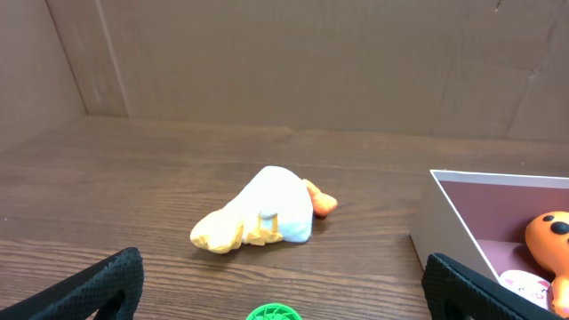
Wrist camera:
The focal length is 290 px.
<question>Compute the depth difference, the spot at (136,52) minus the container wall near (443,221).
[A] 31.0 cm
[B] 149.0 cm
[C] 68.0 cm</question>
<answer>A</answer>
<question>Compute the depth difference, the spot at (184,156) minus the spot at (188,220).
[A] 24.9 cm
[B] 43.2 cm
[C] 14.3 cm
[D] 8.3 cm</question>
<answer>C</answer>
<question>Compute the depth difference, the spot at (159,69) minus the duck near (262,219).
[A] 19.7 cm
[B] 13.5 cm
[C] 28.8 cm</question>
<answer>C</answer>
